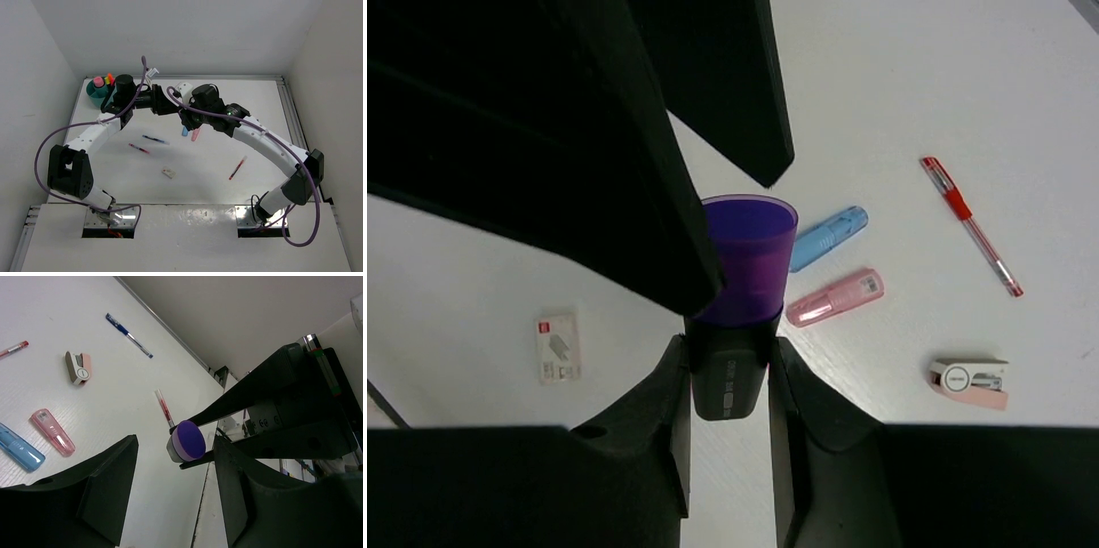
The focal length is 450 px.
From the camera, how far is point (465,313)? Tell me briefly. The camera sees point (465,313) at a depth of 37.6 centimetres.
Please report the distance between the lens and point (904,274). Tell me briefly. Point (904,274) sits 39.8 centimetres from the camera.
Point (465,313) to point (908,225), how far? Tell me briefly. The straight-line distance between point (465,313) and point (908,225) is 39.1 centimetres.
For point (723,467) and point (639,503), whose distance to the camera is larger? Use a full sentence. In this photo, of point (723,467) and point (639,503), the more distant one is point (723,467).
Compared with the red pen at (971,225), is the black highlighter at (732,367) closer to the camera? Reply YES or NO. YES
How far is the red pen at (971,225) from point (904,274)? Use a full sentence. In the real scene, the red pen at (971,225) and point (904,274) are separated by 7.6 centimetres, point to point.
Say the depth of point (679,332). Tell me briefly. Along the camera's viewing axis, point (679,332) is 38.6 centimetres out.
